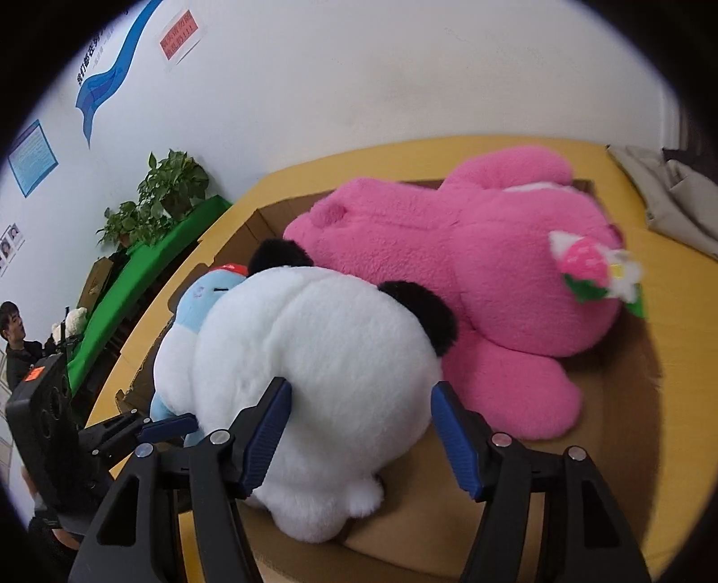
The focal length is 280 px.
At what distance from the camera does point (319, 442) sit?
11.8cm

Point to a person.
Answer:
(14, 332)

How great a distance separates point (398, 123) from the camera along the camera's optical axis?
2.081 feet

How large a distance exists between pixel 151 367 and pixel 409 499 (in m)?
0.312

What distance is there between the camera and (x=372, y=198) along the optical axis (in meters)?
0.202

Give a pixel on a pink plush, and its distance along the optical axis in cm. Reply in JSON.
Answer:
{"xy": [471, 269], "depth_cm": 15.8}

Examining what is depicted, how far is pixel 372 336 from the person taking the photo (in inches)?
4.81

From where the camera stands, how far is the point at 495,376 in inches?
6.56

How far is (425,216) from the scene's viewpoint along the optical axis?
0.182 meters

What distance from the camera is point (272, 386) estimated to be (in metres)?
0.105

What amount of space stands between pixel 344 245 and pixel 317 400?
0.396ft

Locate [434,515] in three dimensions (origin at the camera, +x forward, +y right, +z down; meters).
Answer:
(0.142, 0.050, 0.137)

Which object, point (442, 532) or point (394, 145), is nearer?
point (442, 532)

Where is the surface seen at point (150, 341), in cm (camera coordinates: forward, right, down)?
(43.5, -41.9, 6.6)

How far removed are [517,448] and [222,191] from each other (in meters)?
1.329

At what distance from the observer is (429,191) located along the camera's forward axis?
197mm

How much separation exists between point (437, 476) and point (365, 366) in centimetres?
11.2

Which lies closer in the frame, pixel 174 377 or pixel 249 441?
pixel 249 441

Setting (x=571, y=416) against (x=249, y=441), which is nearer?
(x=249, y=441)
